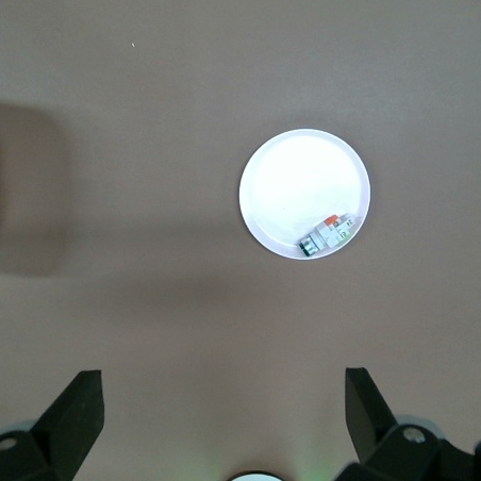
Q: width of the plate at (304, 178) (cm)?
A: 18.4 cm
